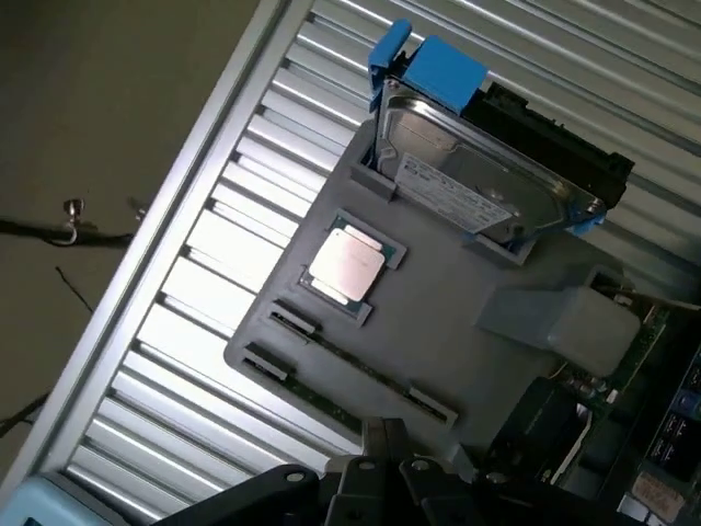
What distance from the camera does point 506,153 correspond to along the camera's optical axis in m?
0.163

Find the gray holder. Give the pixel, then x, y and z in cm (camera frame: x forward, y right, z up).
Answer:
(460, 308), at (30.5, 7.9, -2.9)

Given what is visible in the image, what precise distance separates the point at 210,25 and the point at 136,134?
38.3cm

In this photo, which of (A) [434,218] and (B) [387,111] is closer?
(B) [387,111]

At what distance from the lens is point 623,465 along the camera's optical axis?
0.292 m

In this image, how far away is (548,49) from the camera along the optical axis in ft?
1.055

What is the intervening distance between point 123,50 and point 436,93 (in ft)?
4.698

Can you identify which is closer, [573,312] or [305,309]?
[573,312]

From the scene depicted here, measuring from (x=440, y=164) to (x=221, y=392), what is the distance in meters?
0.231

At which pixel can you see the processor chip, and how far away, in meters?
(348, 266), 0.295 meters

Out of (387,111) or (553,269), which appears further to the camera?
(553,269)

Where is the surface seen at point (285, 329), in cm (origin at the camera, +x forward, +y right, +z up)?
(28.7, -4.3, -4.1)

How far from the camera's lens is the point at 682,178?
12.32 inches

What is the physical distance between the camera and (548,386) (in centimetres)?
26.0

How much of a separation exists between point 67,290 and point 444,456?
127.4 cm

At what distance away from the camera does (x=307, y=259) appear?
310 mm

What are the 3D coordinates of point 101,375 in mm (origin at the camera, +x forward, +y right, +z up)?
(320, -186, -80)

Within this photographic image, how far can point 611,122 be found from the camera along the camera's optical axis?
318 mm

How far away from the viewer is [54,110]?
1.269m
